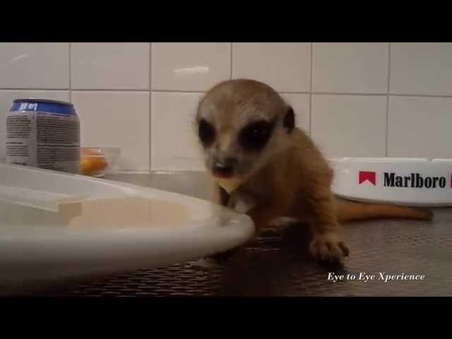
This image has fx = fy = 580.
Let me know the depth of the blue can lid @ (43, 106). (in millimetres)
478mm
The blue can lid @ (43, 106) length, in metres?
0.052m
